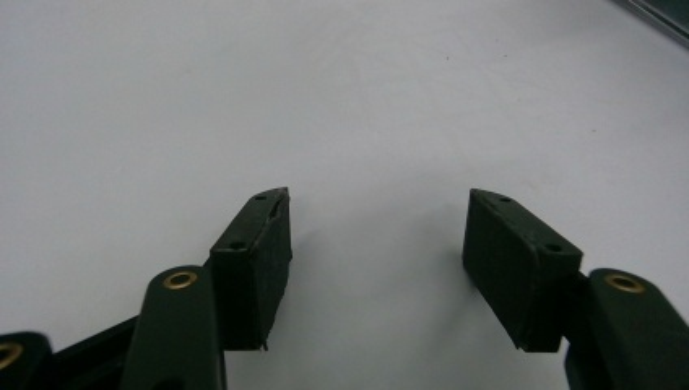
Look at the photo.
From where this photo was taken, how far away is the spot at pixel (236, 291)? 7.4cm.
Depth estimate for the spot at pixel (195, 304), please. 6.2cm.
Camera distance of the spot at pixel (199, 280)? 6.8cm.
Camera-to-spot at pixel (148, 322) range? 5.7cm.
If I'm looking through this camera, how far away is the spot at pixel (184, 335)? 5.5cm.
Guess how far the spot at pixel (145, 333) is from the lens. 5.5cm.
